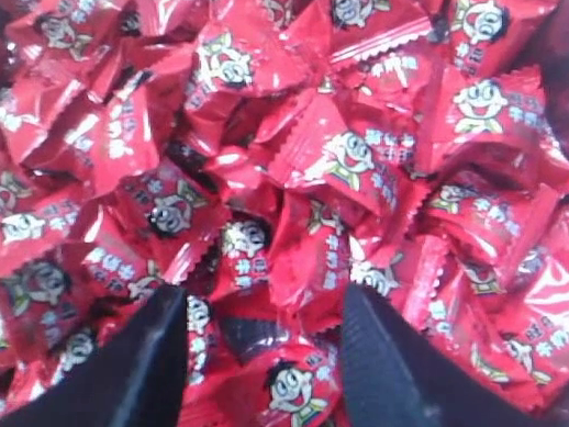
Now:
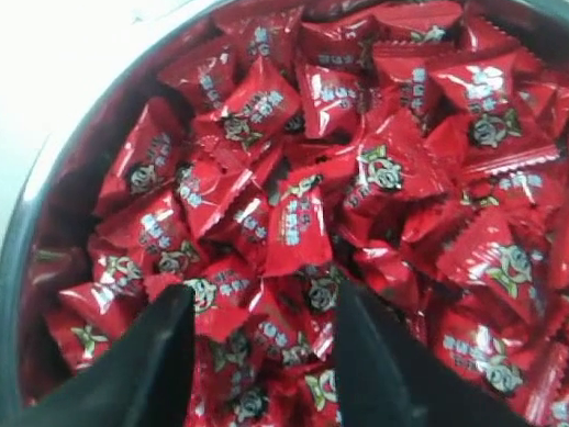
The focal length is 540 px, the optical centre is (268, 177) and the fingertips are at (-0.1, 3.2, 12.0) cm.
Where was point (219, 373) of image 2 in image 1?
[22, 315]
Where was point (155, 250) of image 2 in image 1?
out of view
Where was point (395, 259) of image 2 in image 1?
[247, 164]
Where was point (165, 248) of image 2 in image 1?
out of view
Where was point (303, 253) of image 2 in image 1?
[128, 164]
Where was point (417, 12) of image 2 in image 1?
out of view
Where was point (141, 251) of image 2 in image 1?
out of view
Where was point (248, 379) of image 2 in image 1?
[69, 318]
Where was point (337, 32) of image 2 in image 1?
out of view
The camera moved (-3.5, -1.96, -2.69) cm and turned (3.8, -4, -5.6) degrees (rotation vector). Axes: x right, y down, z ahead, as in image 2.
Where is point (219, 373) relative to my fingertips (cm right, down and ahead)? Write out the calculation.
Same point in image 1: (22, 315)
Lens distortion: small
With the camera's turn undone = (22, 315) rotated by (-3.8, 4, 5.6) degrees = (49, 326)
Disparity in x = 49 - 219 = -170 px
Pixels from centre = 49 - 268 = -219 px
Depth = (focal length · move right - pixels from centre · move ahead) / disparity = (540 · (-3.5) - (-219) · (-2.69)) / (-170) = (-1890 - 589.11) / (-170) = -2479.11 / (-170) = 14.6 cm
Right of the camera = (x - centre x) · depth / focal length = (219 - 268) · 14.6 / 540 = -1.3 cm
Down from the camera = (y - centre y) · depth / focal length = (373 - 177) · 14.6 / 540 = 5.3 cm
From the fingertips = (right, down, depth) - fingertips = (-1.3, 5.3, 14.6) - (-0.1, 3.2, 12.0) = (-1.2, 2.1, 2.6) cm
Between the fingers? no
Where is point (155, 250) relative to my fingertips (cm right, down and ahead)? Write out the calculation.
Same point in image 1: out of view, so can't triangulate
Estimated depth ≈ 18.5 cm
Right of the camera = (x - centre x) · depth / focal length = (155 - 268) · 18.5 / 540 = -3.9 cm
Down from the camera = (y - centre y) · depth / focal length = (250 - 177) · 18.5 / 540 = 2.5 cm
From the fingertips = (right, down, depth) - fingertips = (-3.9, 2.5, 18.5) - (-0.1, 3.2, 12.0) = (-3.8, -0.7, 6.5) cm
Between the fingers? no
